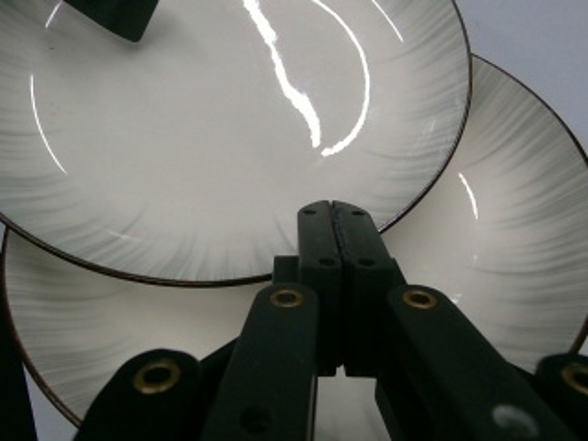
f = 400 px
Query: Of point (x=407, y=397) and point (x=225, y=169), is the latter farther from the camera?
A. No B. Yes
Result: B
Query: Which is further off, point (x=346, y=81) or point (x=45, y=405)?
A. point (x=346, y=81) B. point (x=45, y=405)
Result: A
Query: distance camera point (x=214, y=162)
A. 161 millimetres B. 332 millimetres C. 685 millimetres
Result: A
Query: Relative to the camera, is point (x=581, y=70) farther off than point (x=394, y=186)?
A. No B. Yes
Result: B
Query: Please estimate how far point (x=346, y=81) lies from point (x=407, y=397).
A. 141 millimetres B. 95 millimetres
Result: A
